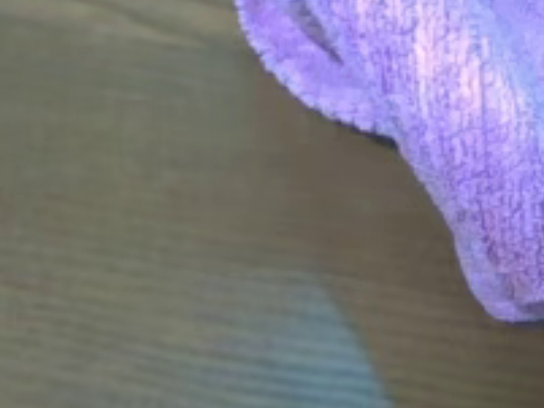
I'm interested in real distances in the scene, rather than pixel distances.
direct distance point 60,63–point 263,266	10.9 cm
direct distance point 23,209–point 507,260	14.8 cm
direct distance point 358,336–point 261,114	8.9 cm
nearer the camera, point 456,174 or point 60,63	point 456,174
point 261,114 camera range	29.4 cm
